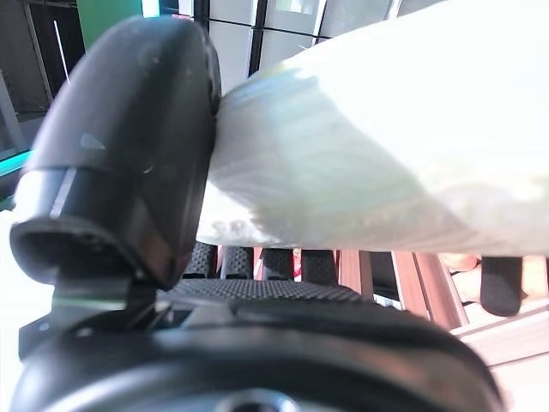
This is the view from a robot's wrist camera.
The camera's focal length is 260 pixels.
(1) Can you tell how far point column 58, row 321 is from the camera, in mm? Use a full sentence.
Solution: Point column 58, row 321 has a depth from the camera of 50 mm.
